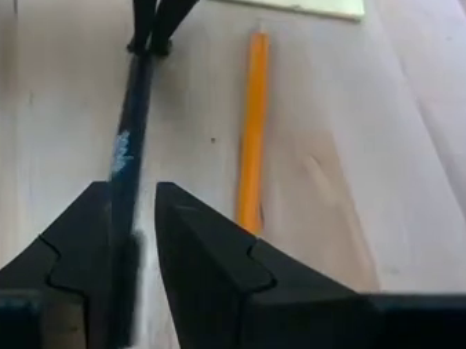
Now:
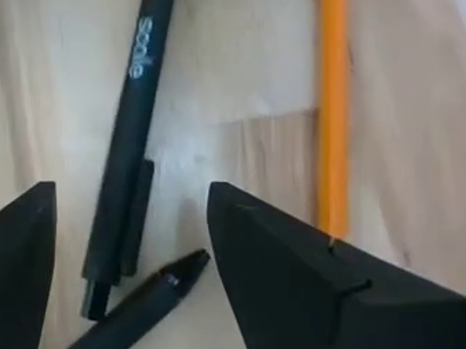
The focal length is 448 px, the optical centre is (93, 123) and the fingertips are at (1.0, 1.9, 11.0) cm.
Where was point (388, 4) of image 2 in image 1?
[294, 178]
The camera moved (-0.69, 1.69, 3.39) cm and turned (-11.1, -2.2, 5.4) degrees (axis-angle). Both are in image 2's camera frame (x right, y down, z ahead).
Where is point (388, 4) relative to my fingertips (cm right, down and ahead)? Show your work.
In image 1: (294, 178)
Lens distortion: small
With the camera's turn undone = (294, 178) rotated by (11.1, 2.2, -5.4) degrees = (315, 71)
Parallax in x = 315 − 388 = -73 px
Pixels from centre = 315 − 93 = 222 px
Depth = (focal length × move right − pixels from centre × move ahead) ÷ parallax = (448 × (-0.69) − 222 × 3.39) ÷ (-73) = (-309.12 − 752.58) ÷ (-73) = -1061.7 ÷ (-73) = 14.5 cm
Right of the camera ≈ 9.7 cm
Down from the camera ≈ -3.9 cm
From the fingertips = (right, down, depth) − fingertips = (9.7, -3.9, 14.5) − (1.0, 1.9, 11.0) = (8.7, -5.8, 3.5) cm
Between the fingers? no
